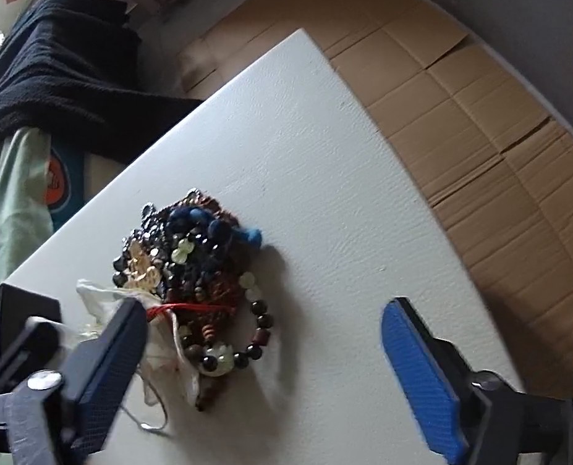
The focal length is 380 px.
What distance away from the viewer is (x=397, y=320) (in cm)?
10.3

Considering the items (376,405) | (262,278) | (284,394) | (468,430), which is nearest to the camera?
(468,430)

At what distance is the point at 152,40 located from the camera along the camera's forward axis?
1.308 m

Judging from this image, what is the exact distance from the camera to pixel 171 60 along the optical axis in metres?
1.181

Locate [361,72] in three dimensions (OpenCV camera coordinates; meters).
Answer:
(0.166, -0.342, 0.763)

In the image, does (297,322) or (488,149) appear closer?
(297,322)

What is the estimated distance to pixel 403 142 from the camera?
0.666m

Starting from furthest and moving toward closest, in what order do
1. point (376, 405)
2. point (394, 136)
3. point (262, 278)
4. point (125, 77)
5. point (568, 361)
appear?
1. point (125, 77)
2. point (394, 136)
3. point (568, 361)
4. point (262, 278)
5. point (376, 405)

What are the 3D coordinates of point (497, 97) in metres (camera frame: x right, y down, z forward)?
(0.392, -0.237, 0.592)

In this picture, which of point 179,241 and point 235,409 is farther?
point 179,241

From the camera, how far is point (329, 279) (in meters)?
0.178

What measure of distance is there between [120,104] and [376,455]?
2.656 ft

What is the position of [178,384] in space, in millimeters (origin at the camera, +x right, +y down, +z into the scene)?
(-61, 89, 203)

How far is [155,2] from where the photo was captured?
125.4cm

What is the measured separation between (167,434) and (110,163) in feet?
2.246

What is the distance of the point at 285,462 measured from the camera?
158 millimetres

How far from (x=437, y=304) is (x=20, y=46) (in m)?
1.204

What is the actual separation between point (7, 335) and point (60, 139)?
535 mm

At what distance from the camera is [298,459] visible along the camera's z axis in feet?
0.511

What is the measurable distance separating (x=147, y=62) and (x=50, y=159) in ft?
2.733

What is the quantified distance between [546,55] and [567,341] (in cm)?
43.8

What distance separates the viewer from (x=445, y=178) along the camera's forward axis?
60.4 centimetres

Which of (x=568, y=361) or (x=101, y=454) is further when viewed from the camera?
(x=568, y=361)
